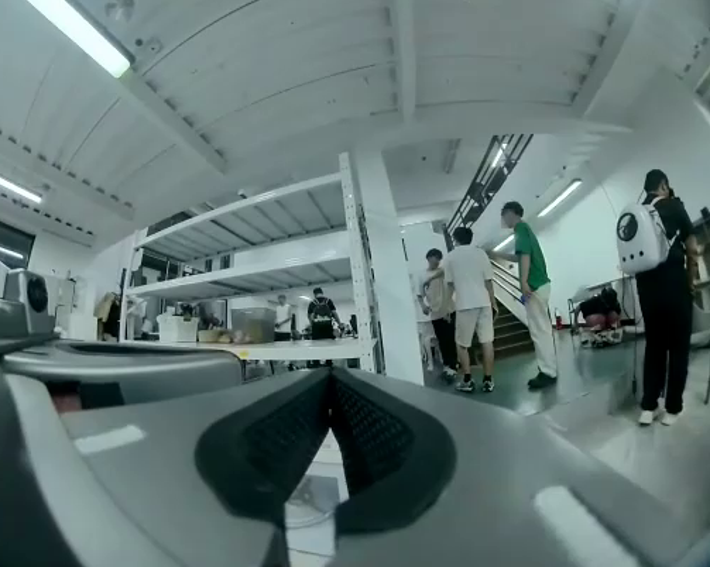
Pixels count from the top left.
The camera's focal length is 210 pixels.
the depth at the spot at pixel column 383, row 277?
Approx. 1.30 m.

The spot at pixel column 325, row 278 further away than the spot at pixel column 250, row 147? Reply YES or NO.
NO.

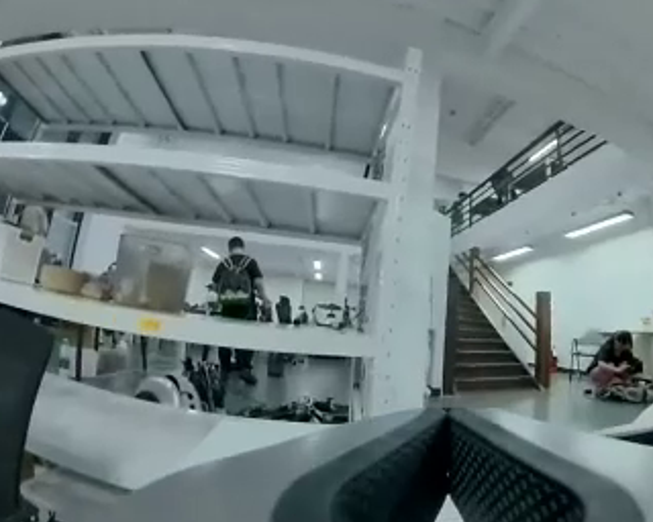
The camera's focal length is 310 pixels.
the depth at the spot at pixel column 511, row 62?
Approx. 1.48 m.

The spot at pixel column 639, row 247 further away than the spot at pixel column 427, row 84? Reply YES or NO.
YES.

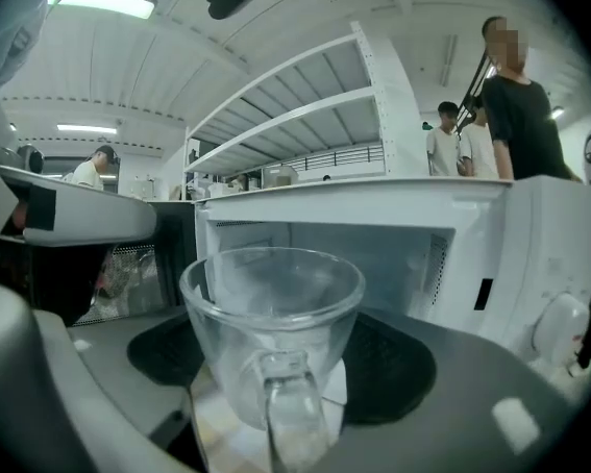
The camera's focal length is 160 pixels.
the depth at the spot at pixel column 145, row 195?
Approx. 2.91 m.

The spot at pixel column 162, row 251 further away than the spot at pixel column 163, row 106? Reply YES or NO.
NO.

